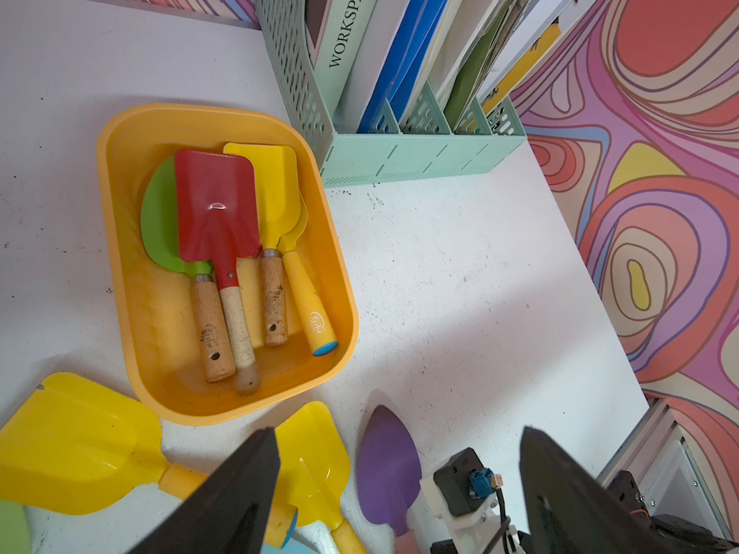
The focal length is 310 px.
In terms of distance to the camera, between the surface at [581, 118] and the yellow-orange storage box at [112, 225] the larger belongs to the surface at [581, 118].
